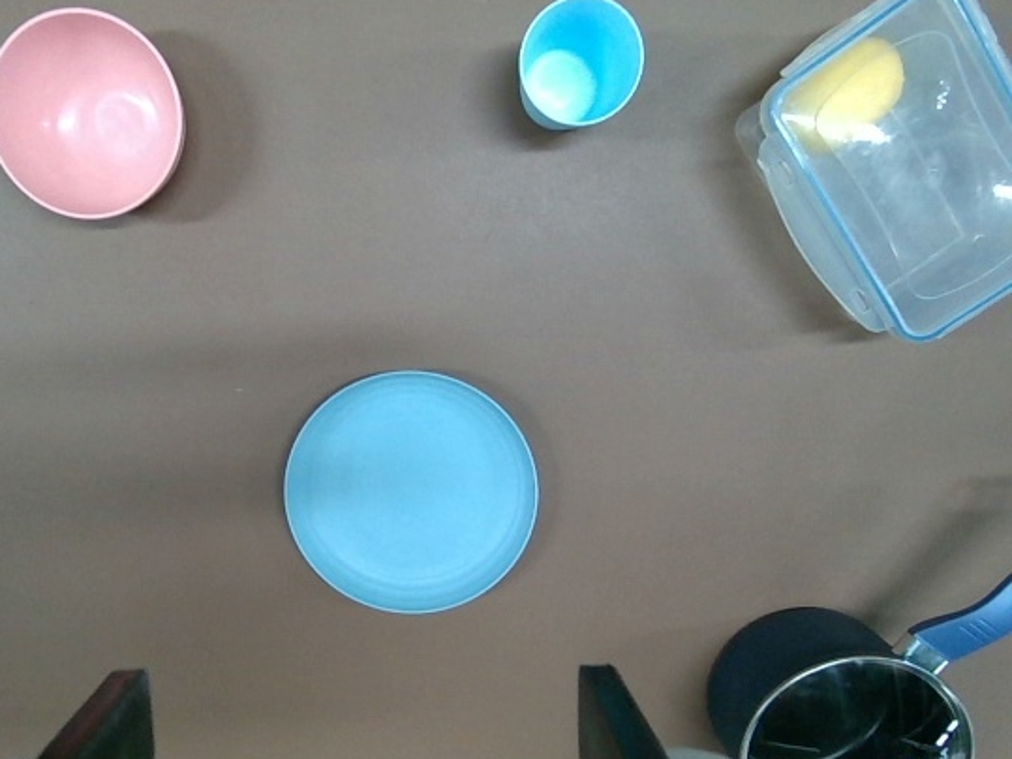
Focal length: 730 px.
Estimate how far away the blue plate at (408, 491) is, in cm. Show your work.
Real size ≈ 20.4 cm
Edges: (284, 492), (537, 492)
Size in pixels = 537 − 284 = 253 px
Distance from the camera = focal length × real size ÷ size in pixels = 730 × 20.4 ÷ 253 = 58.9 cm
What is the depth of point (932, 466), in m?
0.58
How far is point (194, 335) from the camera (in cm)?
57.6
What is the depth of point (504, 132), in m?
0.54
